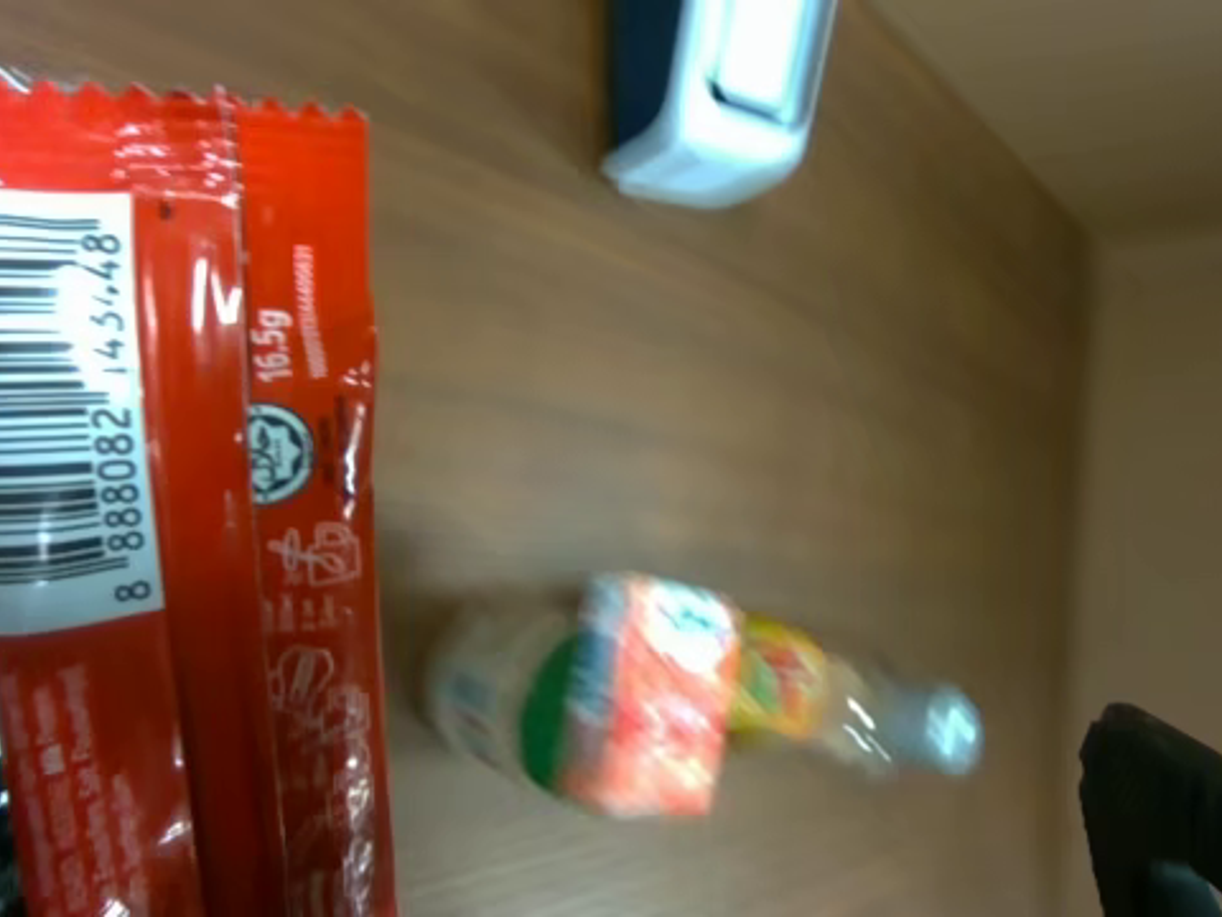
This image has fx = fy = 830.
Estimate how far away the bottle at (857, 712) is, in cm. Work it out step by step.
Physical size ≈ 4.2 cm
Opposite edges: (845, 763), (869, 667)
Apparent size = √((869 − 845)² + (763 − 667)²) = 99 px
Distance from the camera = focal length × physical size ÷ apparent size = 830 × 4.2 ÷ 99 = 35.2 cm
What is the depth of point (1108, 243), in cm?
90.3
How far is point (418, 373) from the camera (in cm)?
32.5
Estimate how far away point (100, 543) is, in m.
0.067
